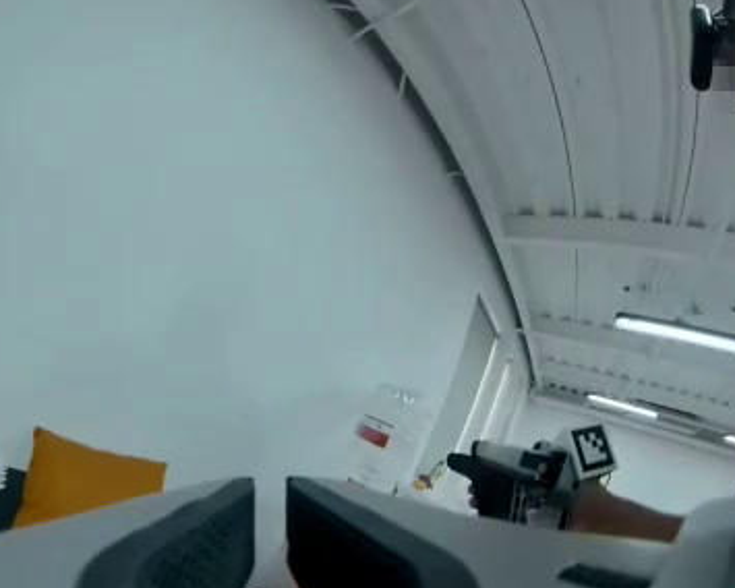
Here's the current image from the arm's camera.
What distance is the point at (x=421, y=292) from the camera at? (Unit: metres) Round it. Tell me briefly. The estimated depth of the point at (x=421, y=292) from the camera is 1.9m.
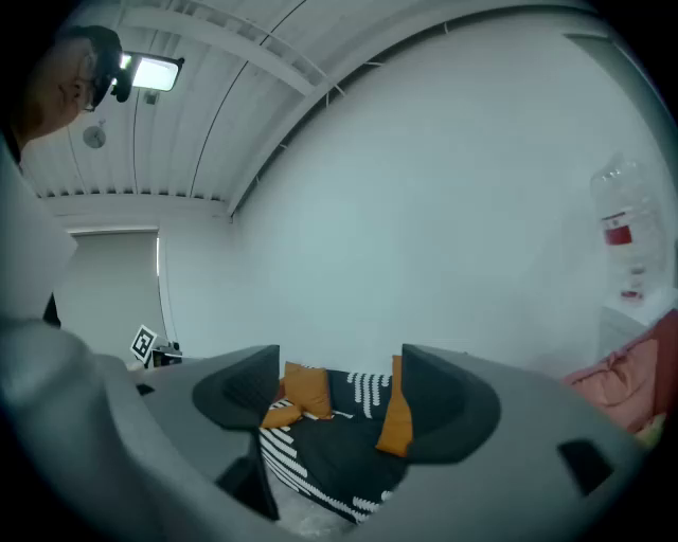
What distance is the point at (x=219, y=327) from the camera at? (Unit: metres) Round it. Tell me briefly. The estimated depth of the point at (x=219, y=327) from the camera is 1.6m.
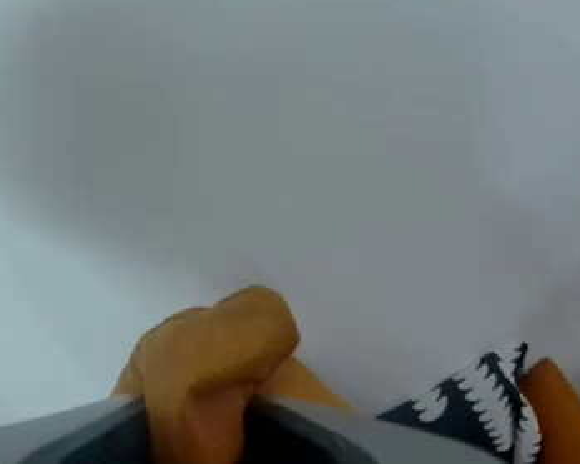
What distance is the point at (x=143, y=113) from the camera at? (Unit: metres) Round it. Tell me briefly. The estimated depth of the point at (x=143, y=113) from the camera is 0.2m.
